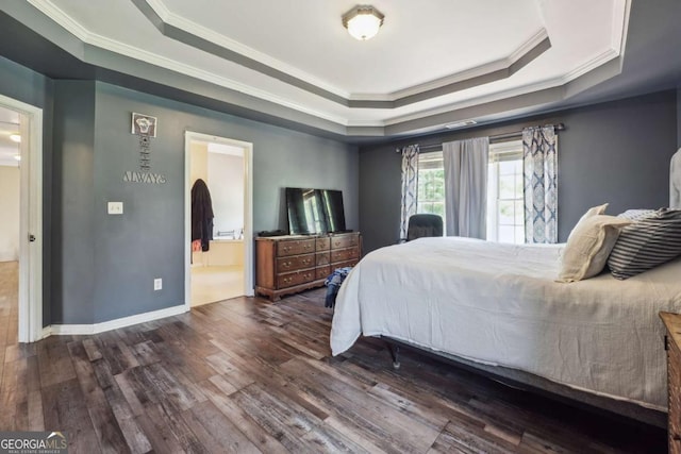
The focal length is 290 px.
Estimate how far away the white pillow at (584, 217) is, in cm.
220.7
